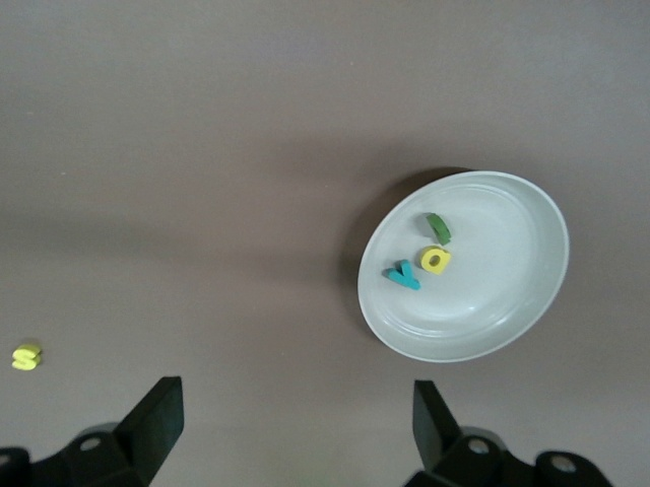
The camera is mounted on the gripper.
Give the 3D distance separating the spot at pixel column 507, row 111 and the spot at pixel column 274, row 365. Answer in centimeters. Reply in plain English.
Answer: Somewhere around 32.7 cm.
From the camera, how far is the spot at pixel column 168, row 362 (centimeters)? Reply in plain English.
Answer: Close to 39.8 cm.
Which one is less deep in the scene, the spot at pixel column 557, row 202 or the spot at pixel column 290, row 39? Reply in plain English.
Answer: The spot at pixel column 290, row 39 is in front.
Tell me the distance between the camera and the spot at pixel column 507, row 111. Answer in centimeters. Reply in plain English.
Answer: The camera is 32.6 cm from the spot at pixel column 507, row 111.
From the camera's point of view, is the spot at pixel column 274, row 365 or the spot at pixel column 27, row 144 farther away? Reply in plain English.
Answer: The spot at pixel column 274, row 365, by depth.
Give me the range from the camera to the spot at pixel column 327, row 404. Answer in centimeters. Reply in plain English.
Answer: The spot at pixel column 327, row 404 sits about 44.2 cm away.
